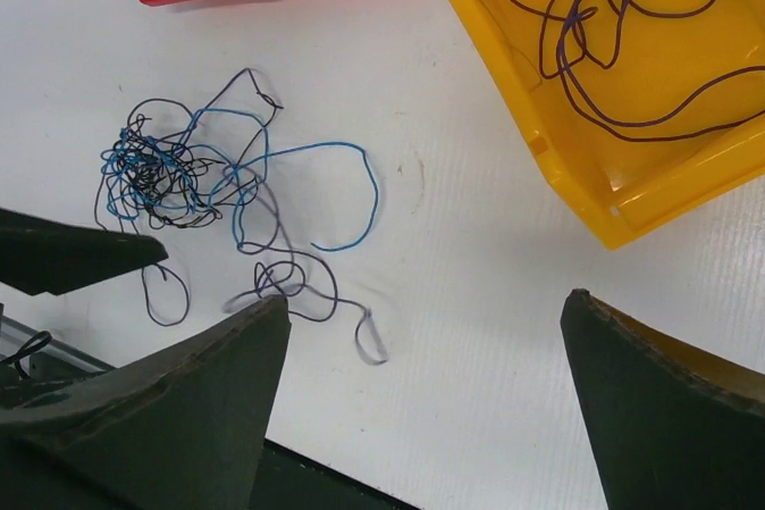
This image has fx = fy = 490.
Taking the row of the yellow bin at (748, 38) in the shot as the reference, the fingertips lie below it.
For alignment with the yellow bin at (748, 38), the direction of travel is right.
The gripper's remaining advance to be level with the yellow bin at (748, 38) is 13.9 cm.
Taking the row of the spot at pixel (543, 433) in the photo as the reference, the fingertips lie above it.
